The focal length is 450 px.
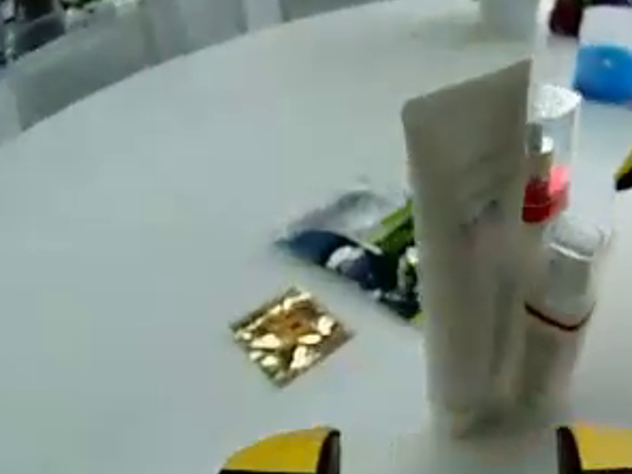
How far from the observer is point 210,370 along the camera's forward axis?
291 millimetres

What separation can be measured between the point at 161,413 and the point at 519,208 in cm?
24.7

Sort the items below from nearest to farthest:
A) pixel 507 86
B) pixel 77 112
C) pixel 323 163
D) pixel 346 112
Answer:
pixel 507 86, pixel 323 163, pixel 346 112, pixel 77 112

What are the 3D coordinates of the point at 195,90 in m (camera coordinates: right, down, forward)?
(-0.229, -0.258, 0.775)

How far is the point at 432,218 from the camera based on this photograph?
131 millimetres

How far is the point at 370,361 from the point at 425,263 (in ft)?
0.476

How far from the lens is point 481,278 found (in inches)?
5.98

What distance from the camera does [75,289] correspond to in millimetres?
384

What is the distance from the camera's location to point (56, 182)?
58.3cm

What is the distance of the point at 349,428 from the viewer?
240mm

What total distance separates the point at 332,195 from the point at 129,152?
0.347m

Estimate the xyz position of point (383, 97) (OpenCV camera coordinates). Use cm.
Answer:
(8.8, -19.4, 60.5)

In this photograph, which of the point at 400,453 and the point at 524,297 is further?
the point at 400,453

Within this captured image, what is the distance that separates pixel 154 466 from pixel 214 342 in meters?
0.099

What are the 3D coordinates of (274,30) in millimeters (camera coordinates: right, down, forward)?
(-131, -526, 1093)

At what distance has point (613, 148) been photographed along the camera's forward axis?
1.386ft

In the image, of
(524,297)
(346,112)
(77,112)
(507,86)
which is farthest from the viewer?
(77,112)

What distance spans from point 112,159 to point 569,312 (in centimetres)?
60.9

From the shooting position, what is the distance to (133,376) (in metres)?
0.296

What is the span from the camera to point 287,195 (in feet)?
1.440

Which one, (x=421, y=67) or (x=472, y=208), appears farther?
(x=421, y=67)

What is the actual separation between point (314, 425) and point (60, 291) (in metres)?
0.290
